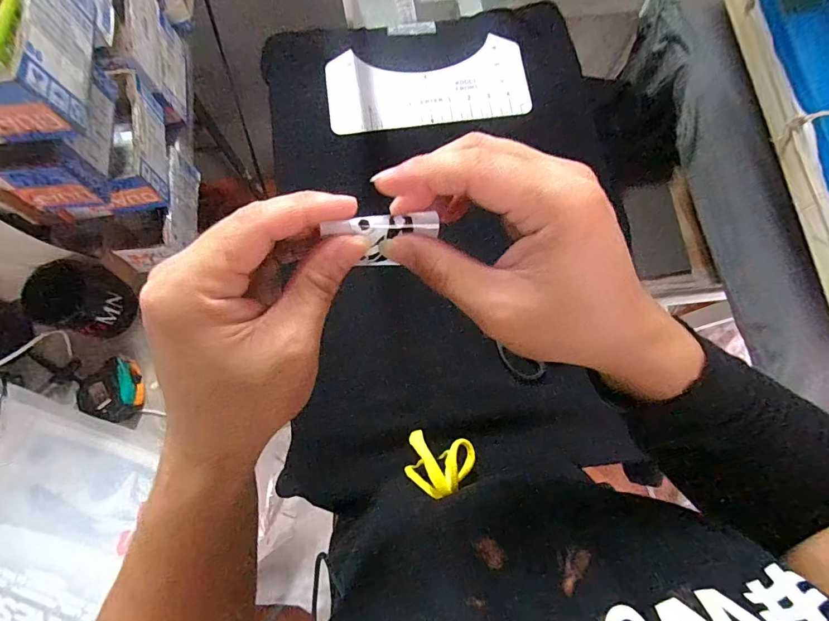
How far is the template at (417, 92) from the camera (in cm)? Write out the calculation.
Edges: (327, 96), (526, 73)
Actual size: about 25.7 cm
Size in pixels = sqrt((526 - 327)^2 + (96 - 73)^2) = 200 px
Focal length: about 420 px
Depth = focal length * actual size / size in pixels = 420 * 25.7 / 200 = 54.0 cm
